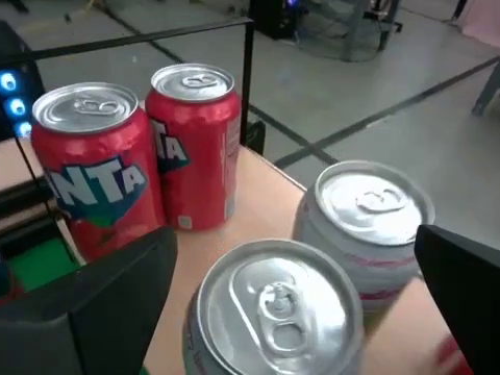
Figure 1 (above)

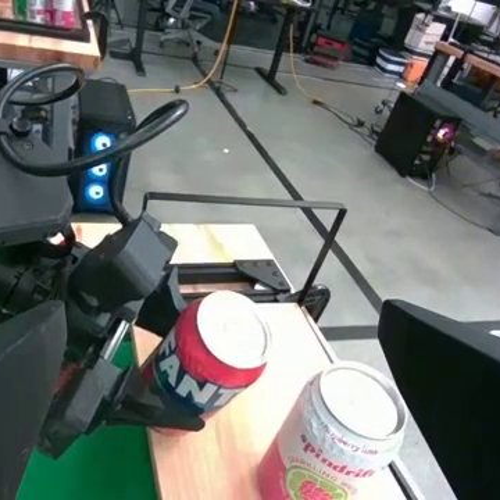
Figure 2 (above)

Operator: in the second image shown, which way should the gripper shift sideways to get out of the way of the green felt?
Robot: right
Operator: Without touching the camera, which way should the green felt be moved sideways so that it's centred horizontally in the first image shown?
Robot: right
